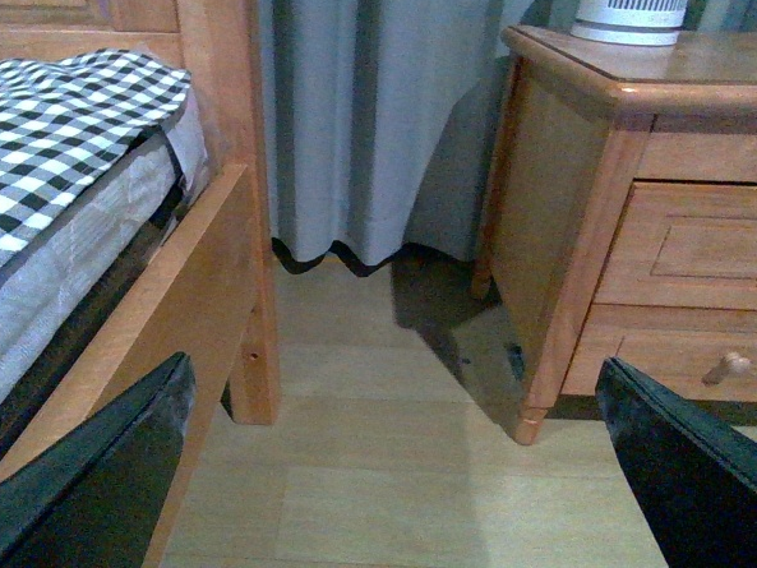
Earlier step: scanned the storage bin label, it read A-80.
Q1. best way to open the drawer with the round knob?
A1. Grip the knob, pull straight out gently

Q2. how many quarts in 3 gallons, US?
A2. 12 quarts

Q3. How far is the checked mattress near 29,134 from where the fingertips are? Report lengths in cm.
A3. Roughly 28.0 centimeters.

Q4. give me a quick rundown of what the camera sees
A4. A bedroom corner with a wooden bed frame and checked bedding on the left, a wooden cabinet with drawers on the right, a blue-grey curtain behind, and dark gripper fingers at the edges.

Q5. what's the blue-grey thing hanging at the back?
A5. It's a curtain.

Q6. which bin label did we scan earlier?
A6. A-80

